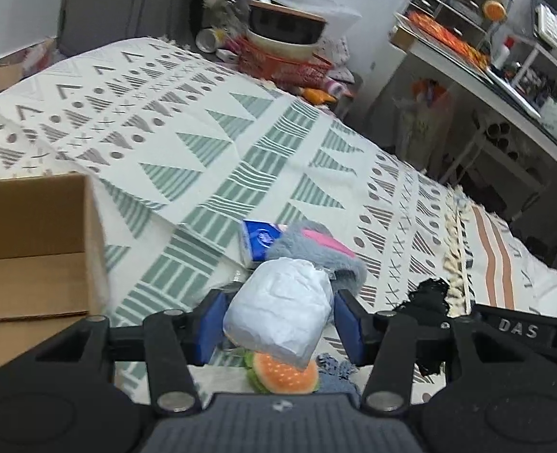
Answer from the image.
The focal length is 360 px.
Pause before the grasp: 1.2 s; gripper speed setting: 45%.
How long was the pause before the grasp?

1.2 s

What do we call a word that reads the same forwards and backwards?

It is called a palindrome.

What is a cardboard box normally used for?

It is used for storing or carrying things.

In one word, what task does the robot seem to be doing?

Sorting

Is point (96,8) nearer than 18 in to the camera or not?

no

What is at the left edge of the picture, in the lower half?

A cardboard box

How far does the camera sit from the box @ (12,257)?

~10.5 in

